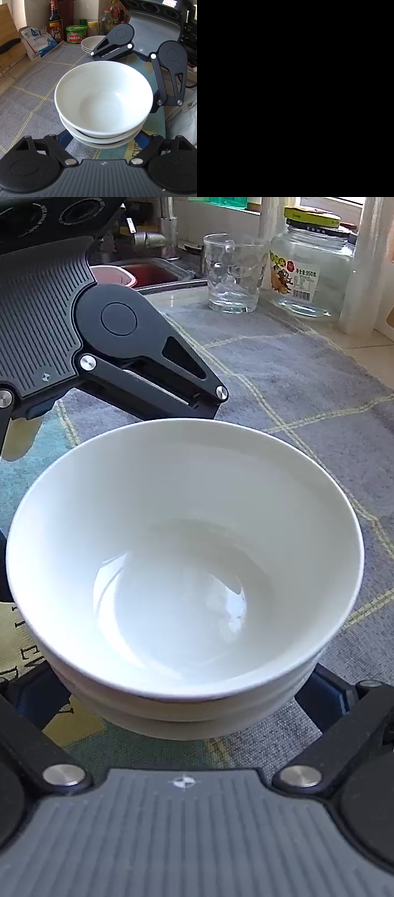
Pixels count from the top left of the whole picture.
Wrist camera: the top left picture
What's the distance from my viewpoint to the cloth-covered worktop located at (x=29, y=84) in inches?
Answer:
10.8 inches
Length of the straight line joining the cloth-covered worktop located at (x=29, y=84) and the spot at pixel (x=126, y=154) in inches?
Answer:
11.5 inches
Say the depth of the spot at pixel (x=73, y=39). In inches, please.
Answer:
18.3 inches
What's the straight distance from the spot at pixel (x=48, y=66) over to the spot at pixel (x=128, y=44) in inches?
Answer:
11.1 inches
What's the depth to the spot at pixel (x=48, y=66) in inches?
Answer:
13.3 inches
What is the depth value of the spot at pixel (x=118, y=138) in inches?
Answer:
3.6 inches
